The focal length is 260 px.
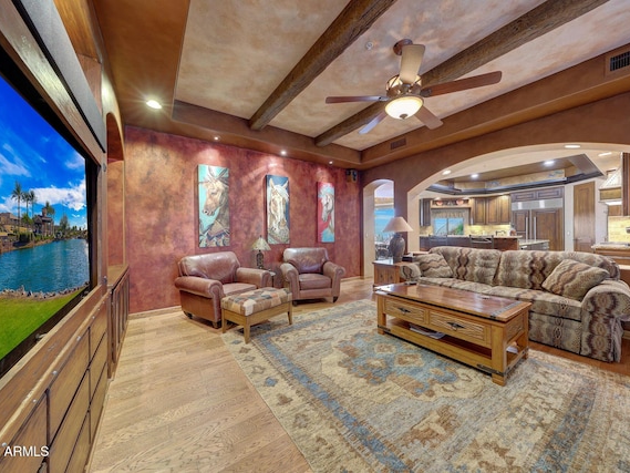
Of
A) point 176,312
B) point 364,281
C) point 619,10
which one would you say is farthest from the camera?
point 364,281

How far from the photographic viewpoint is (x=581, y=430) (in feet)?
5.11

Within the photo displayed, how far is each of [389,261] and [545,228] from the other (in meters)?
6.27

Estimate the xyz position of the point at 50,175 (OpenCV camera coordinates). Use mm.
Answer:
(-1092, -253, 1119)

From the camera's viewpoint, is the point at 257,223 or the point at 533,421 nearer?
the point at 533,421

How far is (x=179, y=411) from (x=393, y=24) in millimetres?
3529

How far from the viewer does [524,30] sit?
2.17 metres

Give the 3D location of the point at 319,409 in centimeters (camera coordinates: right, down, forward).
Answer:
(4, 122, 183)

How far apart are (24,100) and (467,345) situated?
3262 mm

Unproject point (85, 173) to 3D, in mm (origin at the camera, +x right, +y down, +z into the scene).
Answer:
(-1392, -386, 1640)

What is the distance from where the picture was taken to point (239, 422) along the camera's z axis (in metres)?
1.75

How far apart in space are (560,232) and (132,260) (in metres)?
10.5

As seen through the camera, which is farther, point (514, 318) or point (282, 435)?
point (514, 318)

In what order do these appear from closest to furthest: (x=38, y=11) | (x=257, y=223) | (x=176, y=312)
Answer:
(x=38, y=11) < (x=176, y=312) < (x=257, y=223)

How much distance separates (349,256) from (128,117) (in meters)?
4.78

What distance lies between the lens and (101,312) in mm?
1781

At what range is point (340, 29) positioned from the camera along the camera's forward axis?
217cm

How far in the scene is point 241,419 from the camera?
178 cm

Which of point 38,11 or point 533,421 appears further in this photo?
point 533,421

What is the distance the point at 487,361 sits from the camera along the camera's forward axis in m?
2.11

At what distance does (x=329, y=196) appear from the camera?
19.2 ft

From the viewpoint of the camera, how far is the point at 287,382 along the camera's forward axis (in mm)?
2156

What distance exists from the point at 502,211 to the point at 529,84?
266 inches
